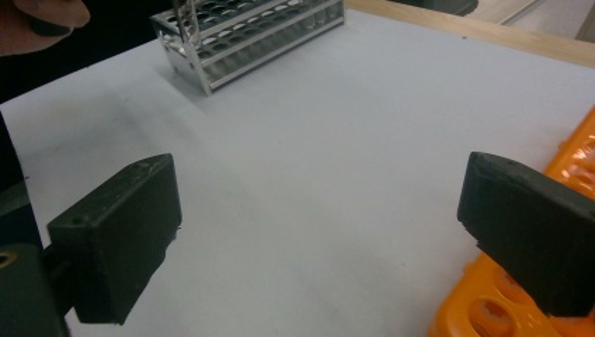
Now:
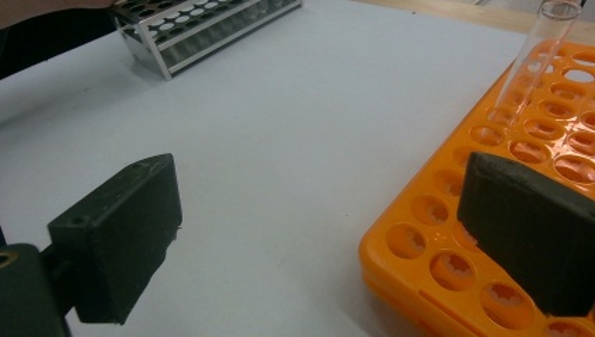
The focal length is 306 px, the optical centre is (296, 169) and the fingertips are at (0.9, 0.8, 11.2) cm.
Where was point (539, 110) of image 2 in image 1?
out of view
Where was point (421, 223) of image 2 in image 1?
[507, 300]
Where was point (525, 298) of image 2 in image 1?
out of view
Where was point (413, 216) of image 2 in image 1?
[497, 291]
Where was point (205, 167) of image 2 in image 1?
[245, 196]
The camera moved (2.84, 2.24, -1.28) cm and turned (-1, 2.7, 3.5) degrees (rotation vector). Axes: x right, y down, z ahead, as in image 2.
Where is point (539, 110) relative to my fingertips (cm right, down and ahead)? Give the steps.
Match in image 1: out of view, so can't triangulate
Depth by eye ~ 19.3 cm
Right of the camera ~ 15.5 cm
Down from the camera ~ -3.8 cm
From the fingertips = (right, down, depth) - fingertips = (15.5, -3.8, 19.3) - (0.9, 0.8, 11.2) = (14.6, -4.6, 8.1) cm
Would the fingertips close on that exact spot? no
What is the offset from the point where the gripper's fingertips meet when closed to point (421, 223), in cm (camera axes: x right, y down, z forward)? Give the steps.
Match in image 1: (507, 300)
Lens distortion: small
With the camera's turn undone = (507, 300) rotated by (1, -2.7, -3.5) degrees = (492, 278)
Disparity in x = 492 - 421 = 71 px
Pixels from centre = 492 - 296 = 196 px
Depth = (focal length * move right - pixels from centre * move ahead) / disparity = (306 * 2.84 - 196 * (-1.28)) / 71 = (869.04 - (-250.88)) / 71 = 1119.92 / 71 = 15.8 cm
Right of the camera = (x - centre x) * depth / focal length = (421 - 296) * 15.8 / 306 = 6.5 cm
Down from the camera = (y - centre y) * depth / focal length = (223 - 169) * 15.8 / 306 = 2.8 cm
From the fingertips = (right, down, depth) - fingertips = (6.5, 2.8, 15.8) - (0.9, 0.8, 11.2) = (5.6, 2.0, 4.6) cm
Would the fingertips close on that exact spot? no
